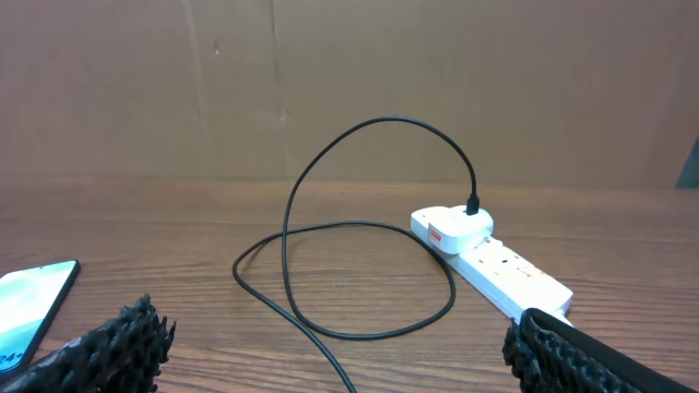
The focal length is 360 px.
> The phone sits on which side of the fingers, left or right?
left
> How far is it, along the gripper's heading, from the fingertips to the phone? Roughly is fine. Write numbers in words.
nine inches
